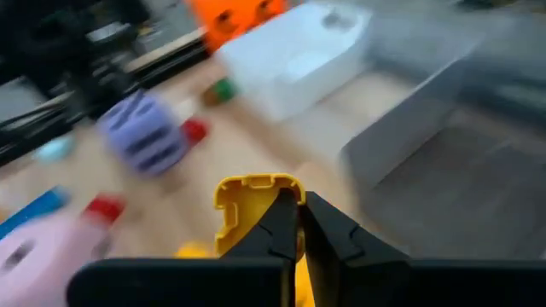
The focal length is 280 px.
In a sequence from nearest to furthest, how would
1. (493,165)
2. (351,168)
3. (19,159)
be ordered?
(351,168), (493,165), (19,159)

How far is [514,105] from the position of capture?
0.897 feet

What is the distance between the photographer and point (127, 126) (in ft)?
1.070

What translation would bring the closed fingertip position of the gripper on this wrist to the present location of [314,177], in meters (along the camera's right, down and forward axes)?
(0.036, 0.008, 0.209)

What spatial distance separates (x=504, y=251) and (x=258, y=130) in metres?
0.291

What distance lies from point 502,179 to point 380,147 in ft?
0.410

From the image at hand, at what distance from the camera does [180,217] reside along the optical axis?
31.7 cm

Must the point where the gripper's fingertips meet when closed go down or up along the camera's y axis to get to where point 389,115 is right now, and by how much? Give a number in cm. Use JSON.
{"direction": "up", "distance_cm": 5.4}

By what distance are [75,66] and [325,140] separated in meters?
0.437

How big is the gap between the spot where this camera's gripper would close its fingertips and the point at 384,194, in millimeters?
204

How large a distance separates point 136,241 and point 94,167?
6.87 inches

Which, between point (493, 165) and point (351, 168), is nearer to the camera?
point (351, 168)

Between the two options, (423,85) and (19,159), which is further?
(19,159)

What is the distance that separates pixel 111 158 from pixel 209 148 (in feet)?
0.526

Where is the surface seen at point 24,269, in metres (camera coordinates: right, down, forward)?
(-0.194, 0.090, 0.215)

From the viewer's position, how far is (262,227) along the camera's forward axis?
0.074 meters

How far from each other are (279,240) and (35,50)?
1.716 ft

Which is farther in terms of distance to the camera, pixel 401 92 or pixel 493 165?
pixel 401 92

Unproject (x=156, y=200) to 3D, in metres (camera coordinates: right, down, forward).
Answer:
(-0.144, 0.057, 0.342)

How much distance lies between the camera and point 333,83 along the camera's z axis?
0.406m

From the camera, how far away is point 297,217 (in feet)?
0.271

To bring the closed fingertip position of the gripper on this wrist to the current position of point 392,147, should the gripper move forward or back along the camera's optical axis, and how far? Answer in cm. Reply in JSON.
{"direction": "forward", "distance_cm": 16.8}

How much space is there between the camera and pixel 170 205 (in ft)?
1.091

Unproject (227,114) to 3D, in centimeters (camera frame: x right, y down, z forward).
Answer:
(-7.2, -6.3, 43.7)

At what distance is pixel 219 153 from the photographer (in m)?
0.378

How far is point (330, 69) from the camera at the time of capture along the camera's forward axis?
385mm

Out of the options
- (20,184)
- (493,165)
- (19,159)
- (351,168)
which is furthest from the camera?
(19,159)
